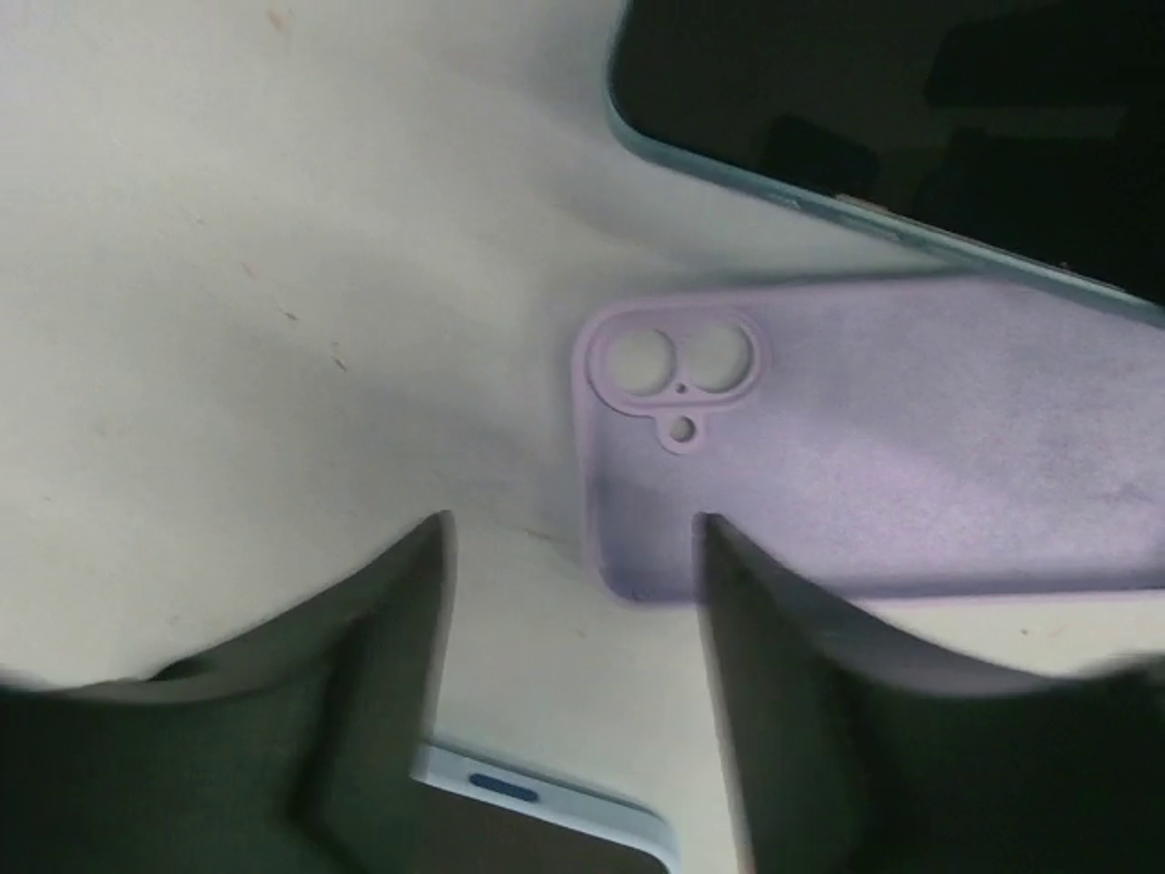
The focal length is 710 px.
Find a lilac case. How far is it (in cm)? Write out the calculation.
Pixel: (949, 436)
Endpoints: (867, 280), (872, 597)
Apparent size = √((872 - 867)² + (597 - 280)²) = 317 px
Real size ≈ 7.8 cm
Depth = focal length · real size / apparent size = 710 · 7.8 / 317 = 17.5 cm
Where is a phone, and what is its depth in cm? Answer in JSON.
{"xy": [972, 132], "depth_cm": 10.9}
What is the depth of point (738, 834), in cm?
19.8
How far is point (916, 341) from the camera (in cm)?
16.4
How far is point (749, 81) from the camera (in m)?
0.110
